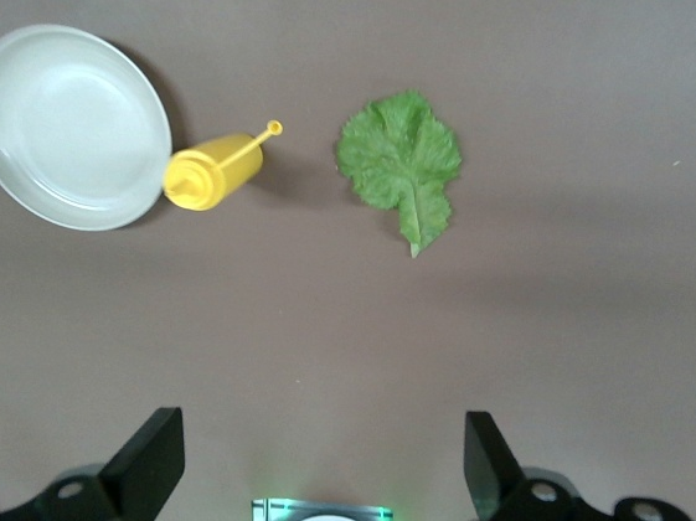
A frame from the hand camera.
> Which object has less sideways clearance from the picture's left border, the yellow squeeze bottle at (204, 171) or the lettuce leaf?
the yellow squeeze bottle
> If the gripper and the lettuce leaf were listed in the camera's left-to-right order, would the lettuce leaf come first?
no
